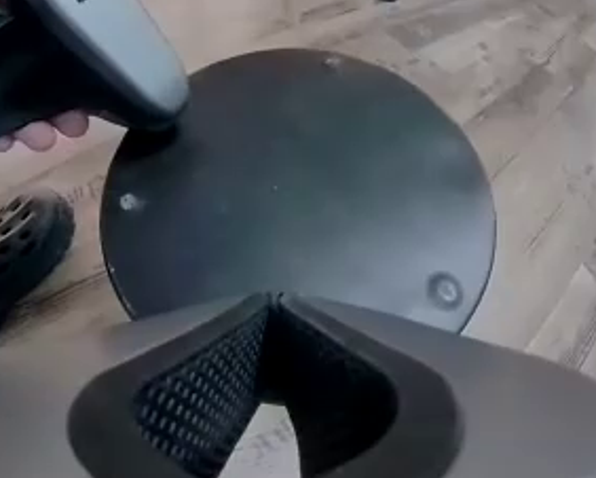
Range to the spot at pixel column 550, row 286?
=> 40.9 centimeters
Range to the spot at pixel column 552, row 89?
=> 56.8 centimeters
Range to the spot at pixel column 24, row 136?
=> 11.0 centimeters
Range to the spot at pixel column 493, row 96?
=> 53.9 centimeters
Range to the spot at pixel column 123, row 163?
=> 13.1 centimeters
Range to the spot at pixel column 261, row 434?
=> 33.7 centimeters
